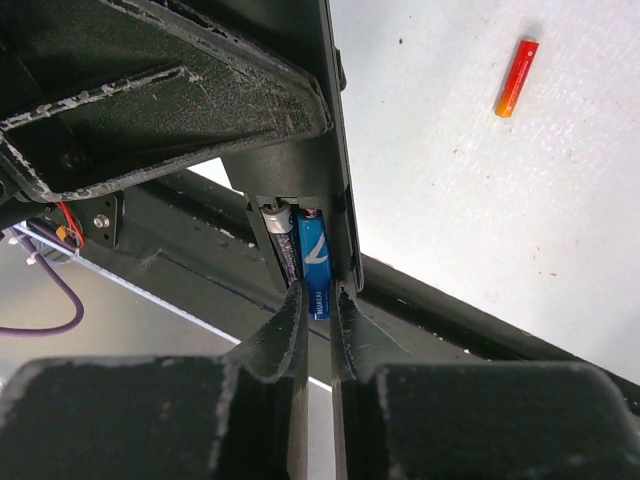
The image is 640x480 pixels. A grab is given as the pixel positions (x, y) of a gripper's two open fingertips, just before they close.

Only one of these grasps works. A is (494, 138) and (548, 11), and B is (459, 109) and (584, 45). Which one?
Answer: A

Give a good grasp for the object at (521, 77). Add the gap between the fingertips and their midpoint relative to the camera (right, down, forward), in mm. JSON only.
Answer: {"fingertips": [[488, 74], [545, 84]], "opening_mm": 34, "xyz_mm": [118, -100, 237]}

